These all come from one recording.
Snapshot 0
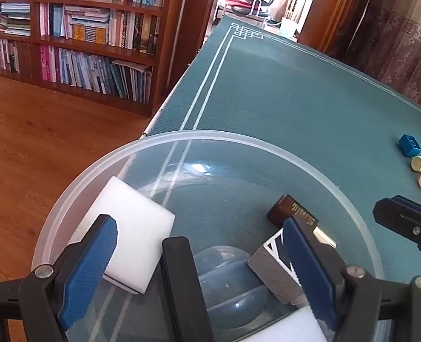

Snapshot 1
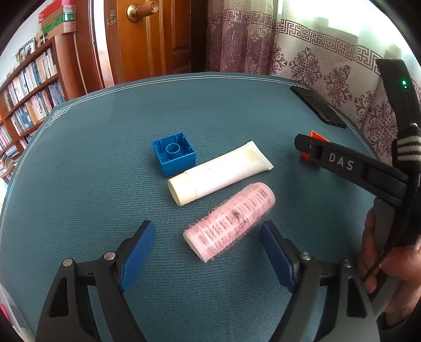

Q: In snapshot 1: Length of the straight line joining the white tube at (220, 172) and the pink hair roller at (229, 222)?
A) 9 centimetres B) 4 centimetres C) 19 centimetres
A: B
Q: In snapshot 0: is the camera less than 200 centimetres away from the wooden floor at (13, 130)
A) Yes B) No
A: A
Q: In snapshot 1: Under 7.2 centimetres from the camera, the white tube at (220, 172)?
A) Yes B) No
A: B
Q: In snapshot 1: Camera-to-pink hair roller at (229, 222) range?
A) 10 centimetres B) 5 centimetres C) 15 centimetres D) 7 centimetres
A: A
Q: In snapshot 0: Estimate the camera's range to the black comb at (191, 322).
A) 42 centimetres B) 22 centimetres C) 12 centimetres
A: C
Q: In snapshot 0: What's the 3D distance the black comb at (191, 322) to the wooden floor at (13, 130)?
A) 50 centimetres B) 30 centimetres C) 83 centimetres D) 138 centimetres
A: D
